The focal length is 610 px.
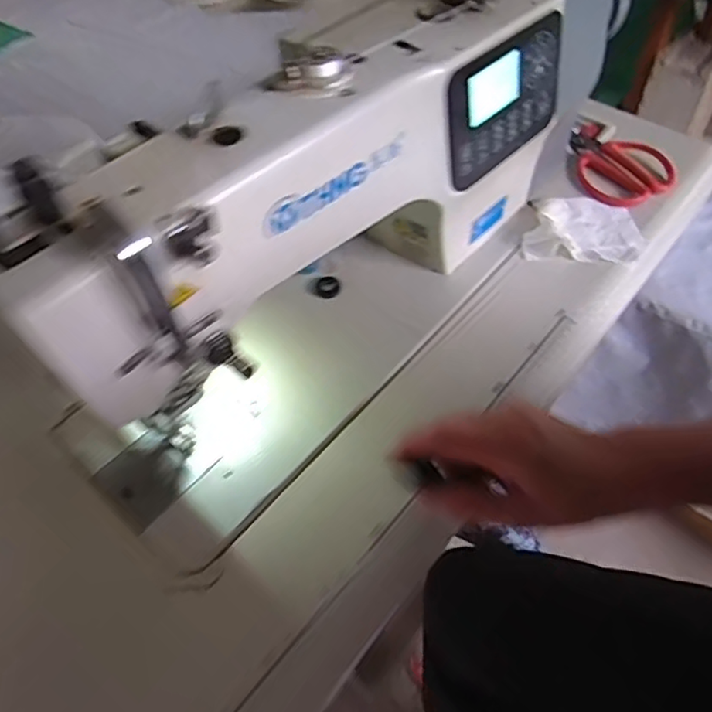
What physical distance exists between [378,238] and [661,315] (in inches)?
18.82

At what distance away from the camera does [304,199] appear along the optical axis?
1.228 ft

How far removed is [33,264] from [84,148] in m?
1.728

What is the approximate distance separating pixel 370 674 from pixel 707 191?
900 mm

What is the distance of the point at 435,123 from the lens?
1.388 ft

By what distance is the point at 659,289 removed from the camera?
83.1 cm

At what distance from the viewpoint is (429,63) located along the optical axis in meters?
0.399

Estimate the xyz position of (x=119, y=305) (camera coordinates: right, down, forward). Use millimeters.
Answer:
(-122, -27, 318)

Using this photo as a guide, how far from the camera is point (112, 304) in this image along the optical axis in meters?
0.315

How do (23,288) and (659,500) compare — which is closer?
(23,288)

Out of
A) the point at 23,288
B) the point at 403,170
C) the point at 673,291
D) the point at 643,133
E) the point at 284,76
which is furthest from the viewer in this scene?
the point at 673,291

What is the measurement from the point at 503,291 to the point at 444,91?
205 millimetres

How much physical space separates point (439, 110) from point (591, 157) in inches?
13.28

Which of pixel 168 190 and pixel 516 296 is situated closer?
pixel 168 190

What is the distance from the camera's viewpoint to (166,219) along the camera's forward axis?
1.022ft

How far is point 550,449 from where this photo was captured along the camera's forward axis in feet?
1.184

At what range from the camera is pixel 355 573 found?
0.430 meters

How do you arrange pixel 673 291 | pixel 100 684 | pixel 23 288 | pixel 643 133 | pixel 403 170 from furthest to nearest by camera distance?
pixel 673 291, pixel 643 133, pixel 100 684, pixel 403 170, pixel 23 288

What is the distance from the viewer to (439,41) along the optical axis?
1.352 ft

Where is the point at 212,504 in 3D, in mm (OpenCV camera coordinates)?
(-103, 105, 461)

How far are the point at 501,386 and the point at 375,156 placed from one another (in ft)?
0.731

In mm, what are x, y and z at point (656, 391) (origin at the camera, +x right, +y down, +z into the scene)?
(464, 52, 921)

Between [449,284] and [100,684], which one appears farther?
[449,284]
